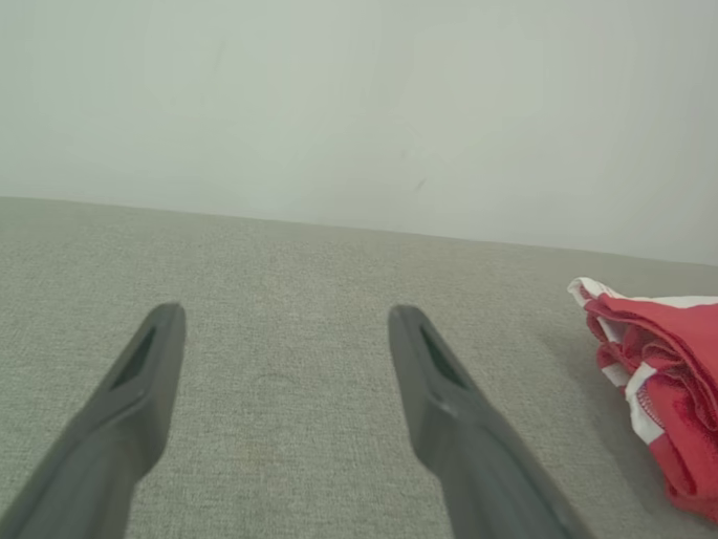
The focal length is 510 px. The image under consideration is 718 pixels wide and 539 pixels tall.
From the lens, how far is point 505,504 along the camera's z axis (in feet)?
0.23

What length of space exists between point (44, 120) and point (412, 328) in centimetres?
63.1

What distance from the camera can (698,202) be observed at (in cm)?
80.4

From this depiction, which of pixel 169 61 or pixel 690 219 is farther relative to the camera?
pixel 690 219

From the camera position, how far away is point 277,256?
402 millimetres

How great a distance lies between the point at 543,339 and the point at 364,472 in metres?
0.18

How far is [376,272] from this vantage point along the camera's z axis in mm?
406

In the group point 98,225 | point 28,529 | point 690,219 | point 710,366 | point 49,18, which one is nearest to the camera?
point 28,529

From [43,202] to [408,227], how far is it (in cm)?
46.2

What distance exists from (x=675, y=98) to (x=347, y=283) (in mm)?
579

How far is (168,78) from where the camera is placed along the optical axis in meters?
0.58

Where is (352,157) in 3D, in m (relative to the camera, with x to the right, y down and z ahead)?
(-0.010, -0.143, 0.668)

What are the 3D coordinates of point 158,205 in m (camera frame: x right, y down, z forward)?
(-0.260, -0.086, 0.637)

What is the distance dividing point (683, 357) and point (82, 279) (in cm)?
35.1

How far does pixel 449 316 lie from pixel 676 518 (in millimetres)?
165

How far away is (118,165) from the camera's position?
1.988 feet

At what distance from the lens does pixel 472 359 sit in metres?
0.33

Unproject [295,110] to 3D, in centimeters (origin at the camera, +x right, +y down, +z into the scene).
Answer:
(-7.8, -19.3, 62.7)

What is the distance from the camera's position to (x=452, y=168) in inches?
27.65

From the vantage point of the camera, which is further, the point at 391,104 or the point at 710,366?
the point at 391,104

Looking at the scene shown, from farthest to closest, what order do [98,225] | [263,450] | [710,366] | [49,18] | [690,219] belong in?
[690,219]
[49,18]
[98,225]
[710,366]
[263,450]

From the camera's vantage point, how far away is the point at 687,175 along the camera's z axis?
2.557 feet
